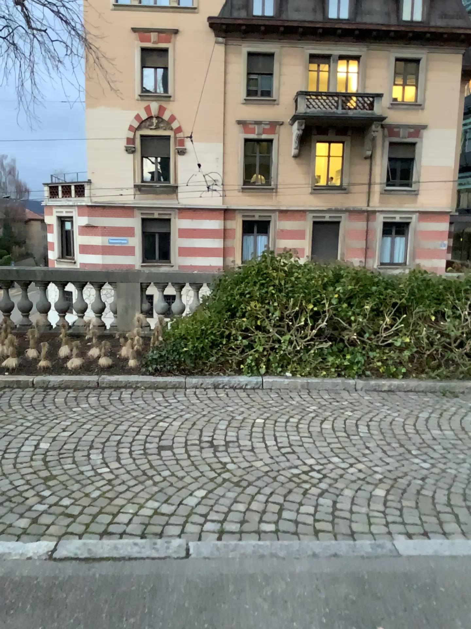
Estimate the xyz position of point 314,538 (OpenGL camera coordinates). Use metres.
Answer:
(0.43, -1.25, -2.82)

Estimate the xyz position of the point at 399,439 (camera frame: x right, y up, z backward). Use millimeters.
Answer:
(1376, -1098, -4316)

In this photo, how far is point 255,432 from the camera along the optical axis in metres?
4.43

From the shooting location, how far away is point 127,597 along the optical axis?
7.30 feet

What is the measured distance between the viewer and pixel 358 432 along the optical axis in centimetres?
446

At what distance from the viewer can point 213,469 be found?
147 inches

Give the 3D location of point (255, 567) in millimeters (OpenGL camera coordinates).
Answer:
(99, -1240, -2479)

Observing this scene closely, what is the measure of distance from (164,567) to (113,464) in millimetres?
1417

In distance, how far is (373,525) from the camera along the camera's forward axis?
3029 millimetres

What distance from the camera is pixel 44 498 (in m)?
3.22

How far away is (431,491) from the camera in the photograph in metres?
3.48

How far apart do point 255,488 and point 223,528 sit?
22.3 inches

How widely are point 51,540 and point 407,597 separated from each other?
1.77 m

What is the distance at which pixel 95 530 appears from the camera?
2.88 m

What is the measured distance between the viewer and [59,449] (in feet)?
13.0
